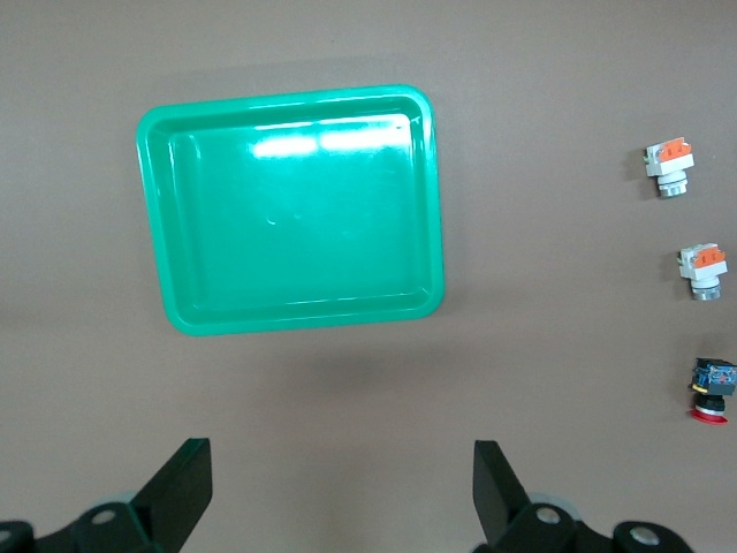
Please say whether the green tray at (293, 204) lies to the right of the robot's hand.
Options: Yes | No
No
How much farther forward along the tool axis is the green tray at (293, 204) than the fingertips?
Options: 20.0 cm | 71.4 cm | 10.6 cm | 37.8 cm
37.8 cm
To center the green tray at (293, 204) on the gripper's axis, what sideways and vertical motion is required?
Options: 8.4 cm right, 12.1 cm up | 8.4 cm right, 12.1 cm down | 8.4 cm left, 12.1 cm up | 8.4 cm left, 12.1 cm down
8.4 cm left, 12.1 cm up
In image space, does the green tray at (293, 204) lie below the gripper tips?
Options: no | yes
no
